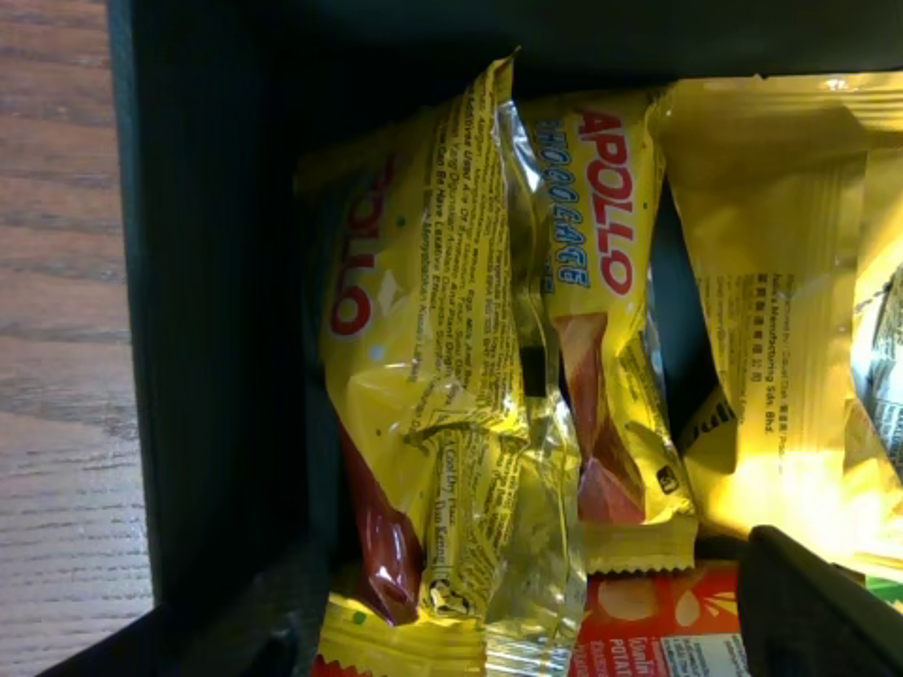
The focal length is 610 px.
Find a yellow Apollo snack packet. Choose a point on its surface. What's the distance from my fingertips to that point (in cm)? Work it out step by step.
Where the fingertips would meet: pixel (521, 555), depth ~ 9.5 cm
Yellow Apollo snack packet: pixel (587, 130), depth ~ 11.5 cm
Ahead = object depth - fingertip depth = 11.5 - 9.5 = 2.0 cm
Right of the fingertips ~ 1.2 cm
Down from the fingertips ~ -7.3 cm
Total distance = sqrt(ahead**2 + right**2 + down**2) = sqrt(2.0**2 + 1.2**2 + (-7.3)**2) = 7.7 cm
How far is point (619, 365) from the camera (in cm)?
11.6
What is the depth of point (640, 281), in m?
0.12
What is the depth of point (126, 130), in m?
0.06
